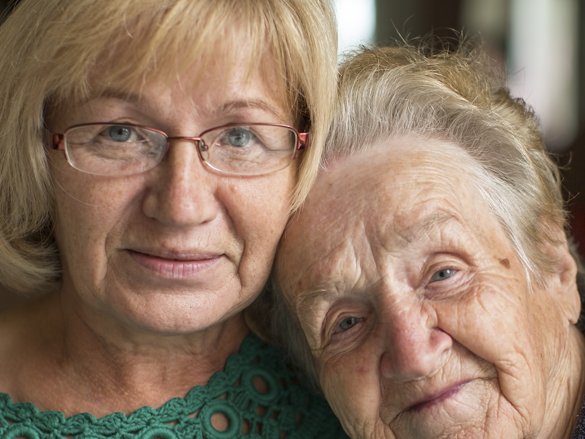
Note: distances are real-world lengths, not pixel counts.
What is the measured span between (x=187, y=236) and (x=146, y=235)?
5 cm

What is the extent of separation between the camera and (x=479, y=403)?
1.08 m

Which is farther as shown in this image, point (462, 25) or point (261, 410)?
point (462, 25)

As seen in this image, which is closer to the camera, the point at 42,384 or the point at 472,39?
the point at 42,384

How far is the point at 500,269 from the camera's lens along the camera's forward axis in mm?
1126

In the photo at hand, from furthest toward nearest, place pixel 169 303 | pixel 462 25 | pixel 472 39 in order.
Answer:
pixel 462 25 > pixel 472 39 > pixel 169 303

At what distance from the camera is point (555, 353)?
1154 mm

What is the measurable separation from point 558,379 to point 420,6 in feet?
10.4

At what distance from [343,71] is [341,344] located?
374 millimetres

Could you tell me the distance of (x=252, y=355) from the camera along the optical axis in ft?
4.24

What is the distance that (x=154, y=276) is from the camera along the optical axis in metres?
1.10

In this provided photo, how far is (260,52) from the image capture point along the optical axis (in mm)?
1105

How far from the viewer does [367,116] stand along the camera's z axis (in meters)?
1.22

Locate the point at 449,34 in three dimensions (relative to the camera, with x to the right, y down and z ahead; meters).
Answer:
(0.66, -0.78, 4.01)

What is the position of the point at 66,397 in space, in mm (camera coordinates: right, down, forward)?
(-282, 223, 1207)

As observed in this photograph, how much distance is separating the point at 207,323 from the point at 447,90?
1.41 ft

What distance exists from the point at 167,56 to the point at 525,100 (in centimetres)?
56

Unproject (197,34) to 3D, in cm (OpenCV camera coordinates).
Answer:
(-10, -20, 107)

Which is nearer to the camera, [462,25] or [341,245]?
[341,245]

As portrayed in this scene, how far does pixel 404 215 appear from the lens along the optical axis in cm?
111

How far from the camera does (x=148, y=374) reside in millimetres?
1221

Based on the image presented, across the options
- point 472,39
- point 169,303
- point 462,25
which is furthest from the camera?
point 462,25

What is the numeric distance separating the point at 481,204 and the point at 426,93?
17cm
